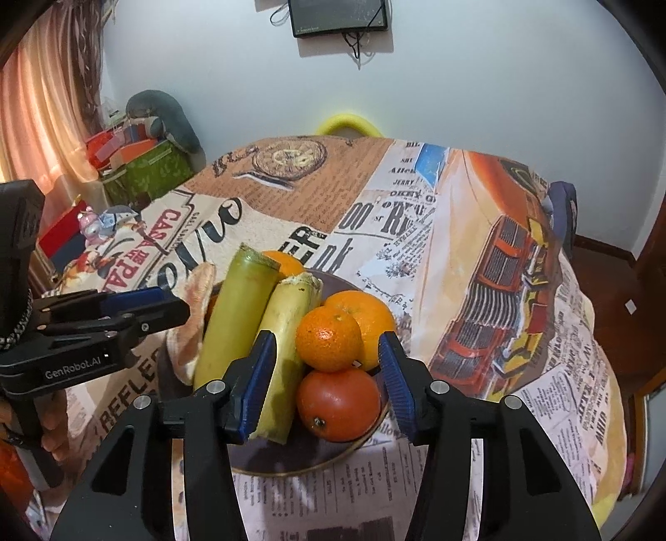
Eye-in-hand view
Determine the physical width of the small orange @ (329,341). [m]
About 0.037 m.

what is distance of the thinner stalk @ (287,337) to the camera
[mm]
About 151 mm.

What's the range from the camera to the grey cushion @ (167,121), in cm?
About 104.4 cm.

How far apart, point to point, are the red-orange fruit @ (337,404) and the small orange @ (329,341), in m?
About 0.035 m.

